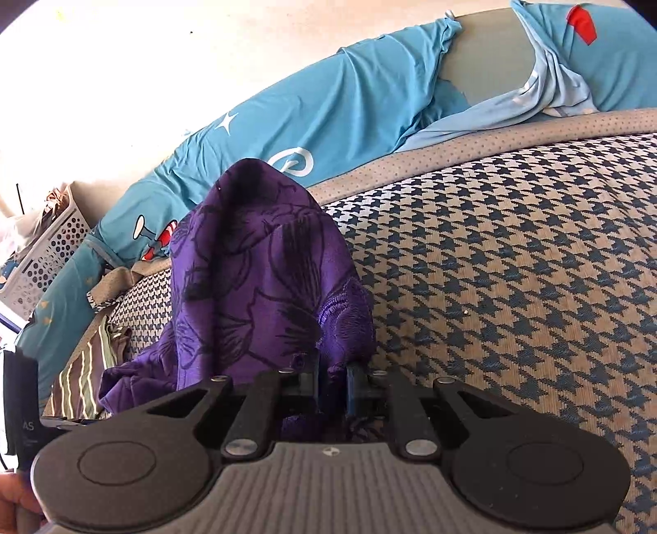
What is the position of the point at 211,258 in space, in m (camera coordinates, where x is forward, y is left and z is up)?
(0.172, 0.071, 0.015)

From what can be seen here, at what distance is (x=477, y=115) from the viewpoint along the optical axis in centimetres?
29.0

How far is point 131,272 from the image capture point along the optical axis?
0.615 meters

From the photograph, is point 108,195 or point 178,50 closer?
point 178,50

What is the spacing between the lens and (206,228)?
17.3cm

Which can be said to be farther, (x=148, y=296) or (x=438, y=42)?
(x=148, y=296)

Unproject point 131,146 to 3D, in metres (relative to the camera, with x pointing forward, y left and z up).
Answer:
(0.532, 0.450, 0.312)

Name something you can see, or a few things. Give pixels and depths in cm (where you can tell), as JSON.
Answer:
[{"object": "bed", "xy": [513, 267], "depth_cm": 20.3}, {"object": "white basket", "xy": [49, 250]}]

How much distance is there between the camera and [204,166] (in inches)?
17.68

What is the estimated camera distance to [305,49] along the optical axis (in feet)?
1.207

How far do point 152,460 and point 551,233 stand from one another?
0.898 ft

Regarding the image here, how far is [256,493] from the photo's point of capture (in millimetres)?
43

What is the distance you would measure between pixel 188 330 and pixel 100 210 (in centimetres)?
82.6

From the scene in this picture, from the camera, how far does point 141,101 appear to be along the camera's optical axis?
447 millimetres

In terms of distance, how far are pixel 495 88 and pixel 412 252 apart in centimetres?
24.5

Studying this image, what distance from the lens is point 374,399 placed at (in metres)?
0.086

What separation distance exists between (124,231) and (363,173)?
22.27 inches

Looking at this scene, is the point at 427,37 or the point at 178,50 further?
the point at 178,50
